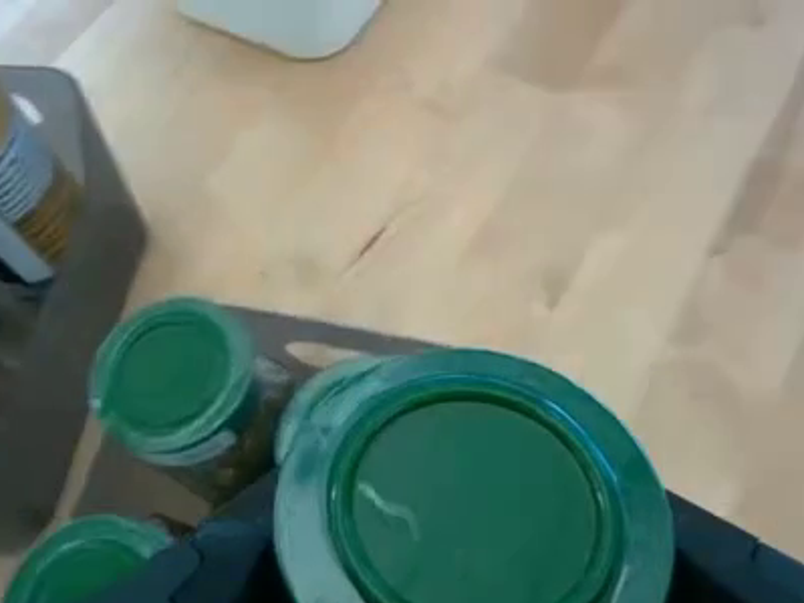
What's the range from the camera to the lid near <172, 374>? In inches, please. Around 6.6 inches.
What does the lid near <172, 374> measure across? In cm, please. roughly 4.3 centimetres
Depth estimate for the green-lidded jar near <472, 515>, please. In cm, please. Roughly 7.1 centimetres from the viewpoint.
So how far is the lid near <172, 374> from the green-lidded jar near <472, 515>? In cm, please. Somewhere around 11.5 centimetres.
